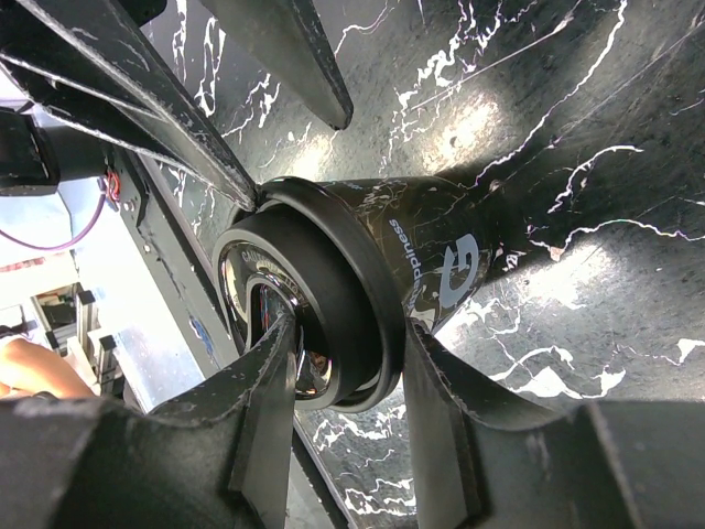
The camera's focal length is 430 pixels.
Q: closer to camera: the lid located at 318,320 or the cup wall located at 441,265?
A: the lid
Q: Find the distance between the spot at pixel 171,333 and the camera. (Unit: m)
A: 0.579 m
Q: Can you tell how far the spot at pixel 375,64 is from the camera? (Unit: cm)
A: 22.0 cm
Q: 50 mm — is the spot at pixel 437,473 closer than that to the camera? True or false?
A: false
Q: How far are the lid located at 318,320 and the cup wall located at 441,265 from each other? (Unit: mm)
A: 53 mm
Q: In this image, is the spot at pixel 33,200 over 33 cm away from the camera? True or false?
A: true
